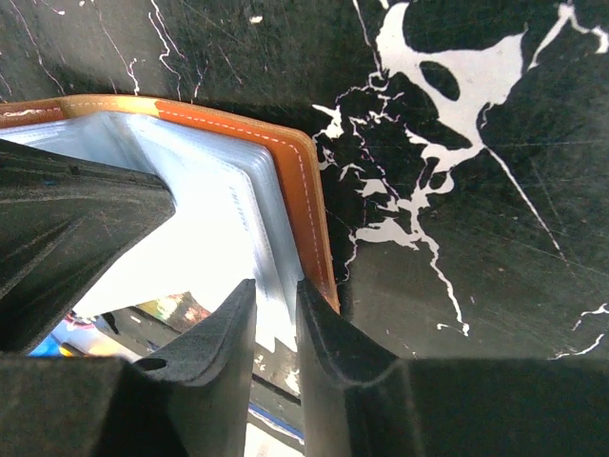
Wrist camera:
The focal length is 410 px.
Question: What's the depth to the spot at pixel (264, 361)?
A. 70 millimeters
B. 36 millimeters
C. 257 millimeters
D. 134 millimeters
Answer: C

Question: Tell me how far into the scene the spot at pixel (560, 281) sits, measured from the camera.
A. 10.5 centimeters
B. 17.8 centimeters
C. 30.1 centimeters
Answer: A

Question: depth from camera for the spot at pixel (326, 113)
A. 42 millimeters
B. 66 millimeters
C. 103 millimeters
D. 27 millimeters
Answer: C

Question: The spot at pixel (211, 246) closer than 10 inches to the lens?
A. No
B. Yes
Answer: B

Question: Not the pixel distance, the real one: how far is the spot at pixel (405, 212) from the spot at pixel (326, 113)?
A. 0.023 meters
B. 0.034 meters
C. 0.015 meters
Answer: B

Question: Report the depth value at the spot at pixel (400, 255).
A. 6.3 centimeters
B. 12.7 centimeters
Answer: B

